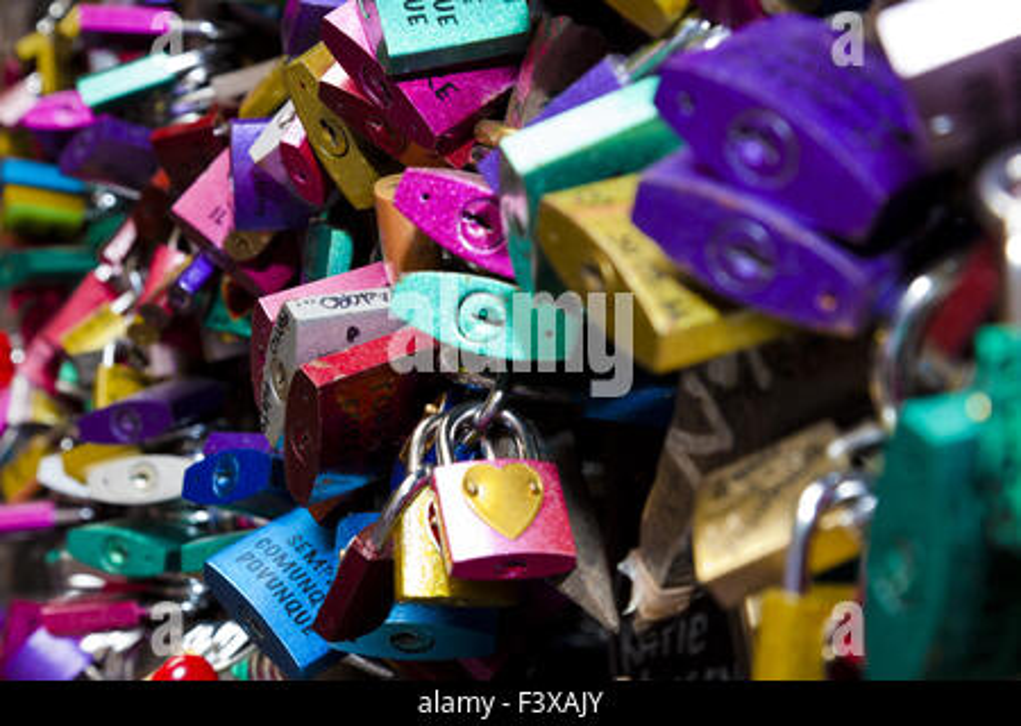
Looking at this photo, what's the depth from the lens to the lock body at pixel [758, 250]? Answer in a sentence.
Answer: That's 27.5 cm.
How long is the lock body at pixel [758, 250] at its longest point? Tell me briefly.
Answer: 4.0 cm or so.
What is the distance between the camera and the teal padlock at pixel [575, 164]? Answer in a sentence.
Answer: I'd say 31.1 cm.
